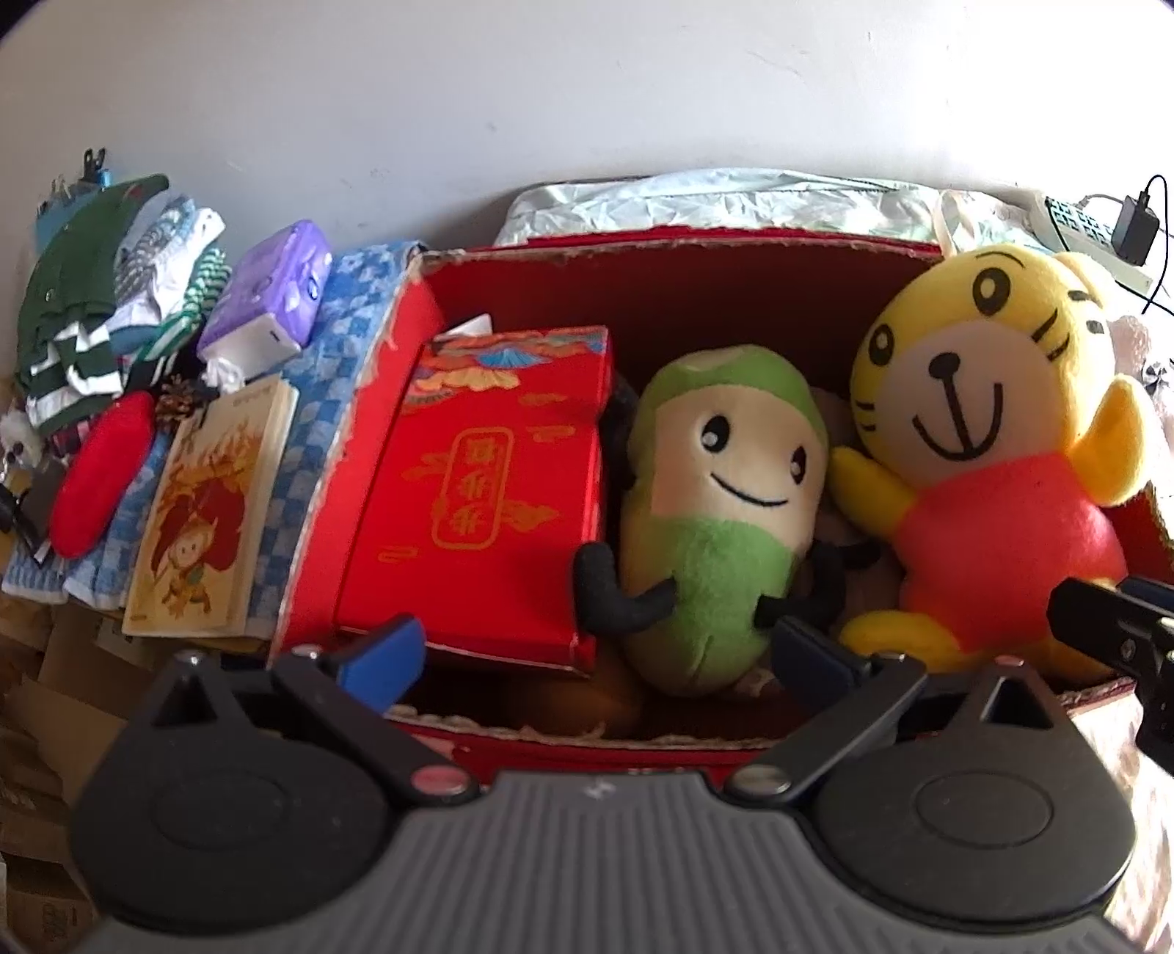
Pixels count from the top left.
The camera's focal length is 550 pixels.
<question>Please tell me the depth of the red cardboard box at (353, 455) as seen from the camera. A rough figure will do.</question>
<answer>Around 17 centimeters</answer>
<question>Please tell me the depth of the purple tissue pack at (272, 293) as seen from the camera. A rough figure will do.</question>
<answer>Around 38 centimeters</answer>
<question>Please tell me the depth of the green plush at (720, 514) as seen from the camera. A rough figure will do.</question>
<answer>Around 17 centimeters</answer>
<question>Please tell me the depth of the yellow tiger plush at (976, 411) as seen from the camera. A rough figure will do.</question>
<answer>Around 15 centimeters</answer>
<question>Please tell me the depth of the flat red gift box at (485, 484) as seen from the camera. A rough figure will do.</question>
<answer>Around 18 centimeters</answer>
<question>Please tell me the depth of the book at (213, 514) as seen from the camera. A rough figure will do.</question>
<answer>Around 32 centimeters</answer>
